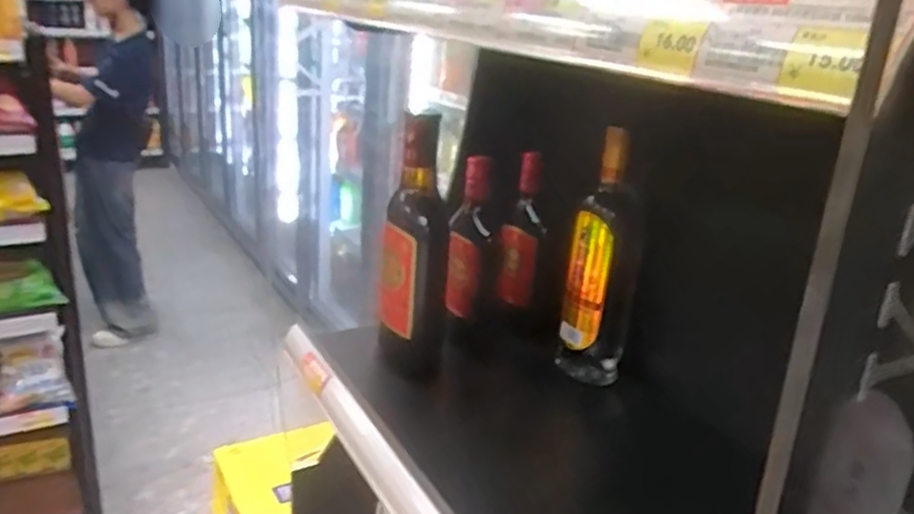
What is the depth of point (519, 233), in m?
0.77
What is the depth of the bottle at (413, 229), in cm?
71.1
